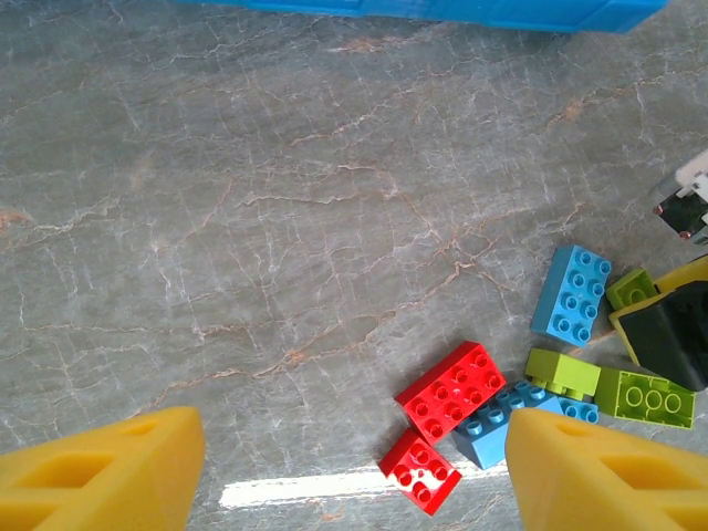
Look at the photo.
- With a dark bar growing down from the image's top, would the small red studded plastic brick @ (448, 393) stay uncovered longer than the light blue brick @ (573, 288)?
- yes
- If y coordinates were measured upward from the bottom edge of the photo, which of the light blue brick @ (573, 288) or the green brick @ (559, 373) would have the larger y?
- the light blue brick
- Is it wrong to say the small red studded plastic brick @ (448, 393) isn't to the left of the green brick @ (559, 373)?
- yes
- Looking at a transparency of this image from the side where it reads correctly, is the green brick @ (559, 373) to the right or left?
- right
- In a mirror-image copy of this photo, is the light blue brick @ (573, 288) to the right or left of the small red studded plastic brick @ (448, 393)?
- left
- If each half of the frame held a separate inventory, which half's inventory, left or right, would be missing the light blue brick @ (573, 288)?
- left
